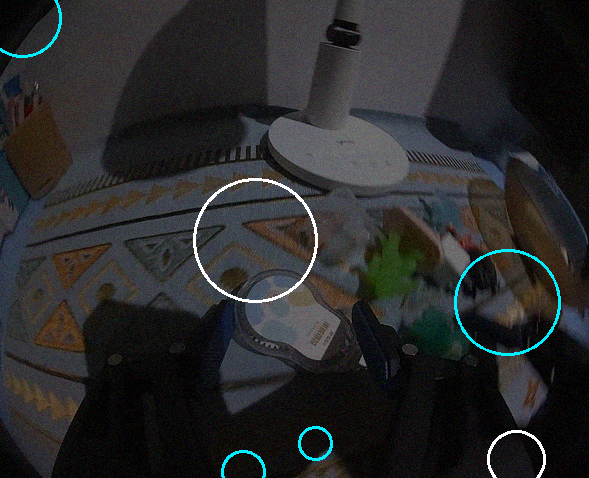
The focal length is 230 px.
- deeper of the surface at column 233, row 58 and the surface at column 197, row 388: the surface at column 233, row 58
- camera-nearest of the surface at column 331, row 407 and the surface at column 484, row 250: the surface at column 331, row 407
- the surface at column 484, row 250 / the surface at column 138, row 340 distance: 313 mm
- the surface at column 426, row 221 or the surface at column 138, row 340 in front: the surface at column 138, row 340
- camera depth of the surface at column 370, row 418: 95 mm
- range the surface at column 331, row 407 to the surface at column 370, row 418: 25 mm
